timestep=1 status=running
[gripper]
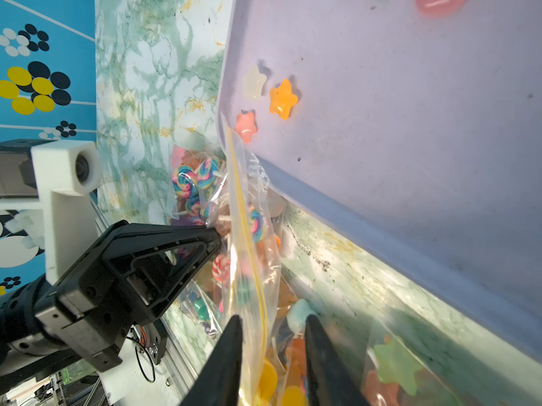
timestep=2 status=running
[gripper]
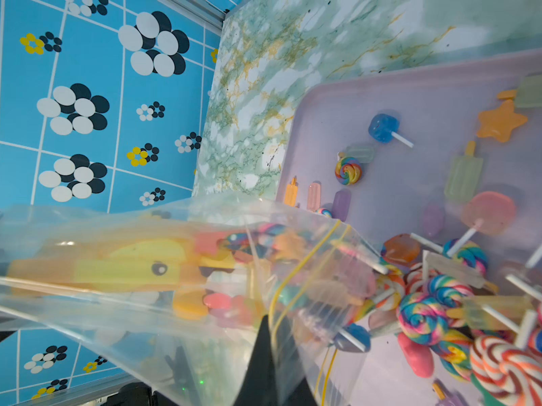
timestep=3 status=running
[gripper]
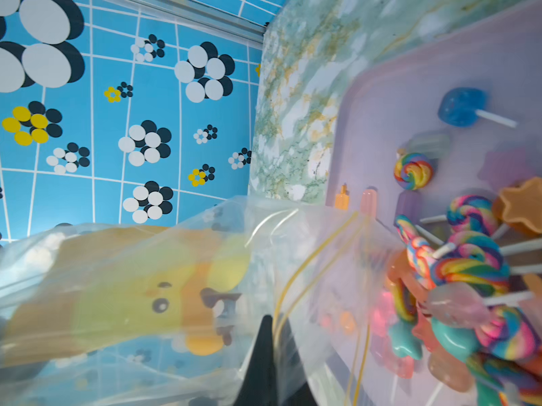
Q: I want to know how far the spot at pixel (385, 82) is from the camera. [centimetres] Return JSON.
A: {"value_cm": 19.5}
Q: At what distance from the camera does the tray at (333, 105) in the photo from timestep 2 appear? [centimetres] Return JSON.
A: {"value_cm": 24.0}
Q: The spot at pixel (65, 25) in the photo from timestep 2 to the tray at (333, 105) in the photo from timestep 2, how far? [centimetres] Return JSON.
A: {"value_cm": 55.7}
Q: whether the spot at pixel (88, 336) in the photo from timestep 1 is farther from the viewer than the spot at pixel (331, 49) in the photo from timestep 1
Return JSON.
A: {"value": true}
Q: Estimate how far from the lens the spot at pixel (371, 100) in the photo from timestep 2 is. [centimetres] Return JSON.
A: {"value_cm": 20.7}
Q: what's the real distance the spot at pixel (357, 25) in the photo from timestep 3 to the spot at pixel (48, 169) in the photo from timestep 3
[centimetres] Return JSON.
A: {"value_cm": 64.7}
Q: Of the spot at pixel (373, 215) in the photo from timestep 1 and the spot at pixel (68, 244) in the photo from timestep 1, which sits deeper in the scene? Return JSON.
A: {"value": "spot at pixel (68, 244) in the photo from timestep 1"}
